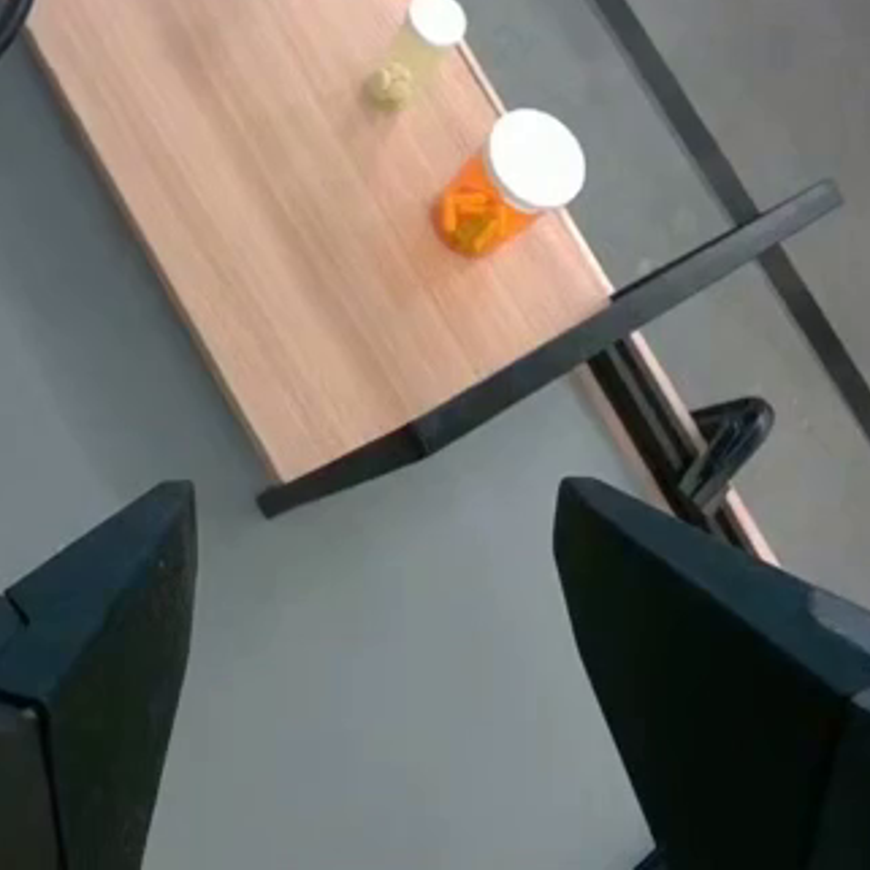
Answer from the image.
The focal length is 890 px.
true width of the orange bottle at pixel (521,177) - 1.4 inches
camera depth of the smaller pale bottle at pixel (432,31) - 14.7 inches
Euclidean the smaller pale bottle at pixel (432,31)–the orange bottle at pixel (521,177) - 2.9 inches
the orange bottle at pixel (521,177) longest dimension - 2.9 inches
